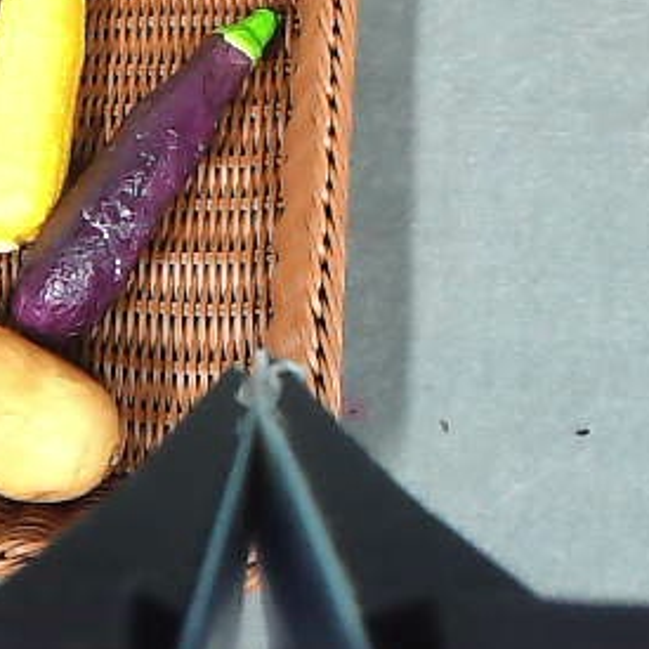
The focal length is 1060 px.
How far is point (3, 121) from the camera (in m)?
0.431
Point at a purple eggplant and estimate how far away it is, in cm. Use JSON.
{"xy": [90, 246], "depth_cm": 41.0}
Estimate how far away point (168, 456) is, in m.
0.101
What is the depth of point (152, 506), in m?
0.091
